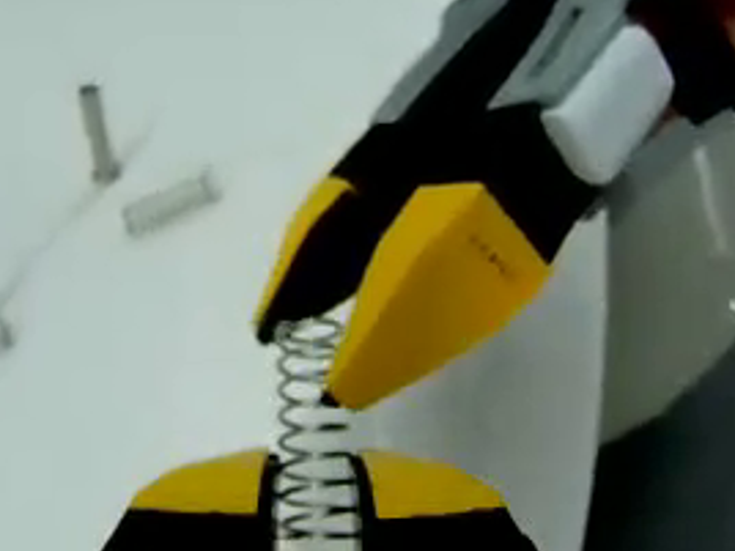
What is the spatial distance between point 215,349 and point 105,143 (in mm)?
127

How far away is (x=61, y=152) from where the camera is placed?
30.1 cm

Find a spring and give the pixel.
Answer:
(292,398)

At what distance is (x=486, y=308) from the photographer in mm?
119

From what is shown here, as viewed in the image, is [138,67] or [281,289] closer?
[281,289]

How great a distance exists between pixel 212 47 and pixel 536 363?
0.308m

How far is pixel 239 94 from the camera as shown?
35.5 cm

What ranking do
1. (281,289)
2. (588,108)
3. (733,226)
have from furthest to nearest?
1. (733,226)
2. (281,289)
3. (588,108)

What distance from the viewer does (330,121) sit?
0.347 metres

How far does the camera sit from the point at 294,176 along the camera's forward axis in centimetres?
31.3

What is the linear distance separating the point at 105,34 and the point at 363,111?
214 mm

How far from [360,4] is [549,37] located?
0.377 meters

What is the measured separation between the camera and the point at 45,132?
0.309 m

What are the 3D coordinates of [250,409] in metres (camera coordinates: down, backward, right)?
(0.055, -0.228, -0.046)

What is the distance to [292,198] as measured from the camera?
302 mm

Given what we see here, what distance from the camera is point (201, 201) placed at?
0.289m

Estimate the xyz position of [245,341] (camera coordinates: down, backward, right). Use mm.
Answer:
(29, -246, -52)

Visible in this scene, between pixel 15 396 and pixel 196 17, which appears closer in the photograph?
pixel 15 396
